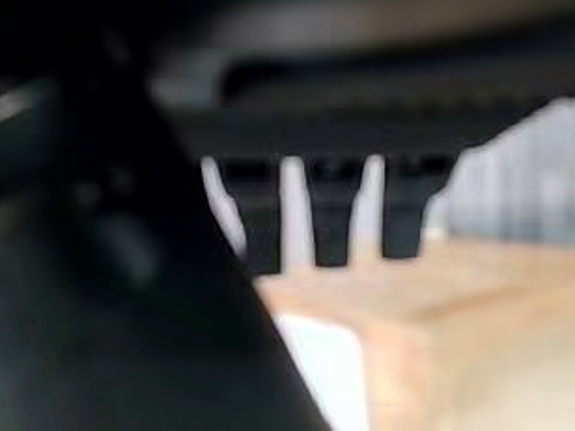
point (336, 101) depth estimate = 3 in.
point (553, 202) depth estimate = 29 in.
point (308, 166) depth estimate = 6 in.
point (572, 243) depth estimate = 29 in.
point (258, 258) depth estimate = 6 in.
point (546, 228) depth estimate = 30 in.
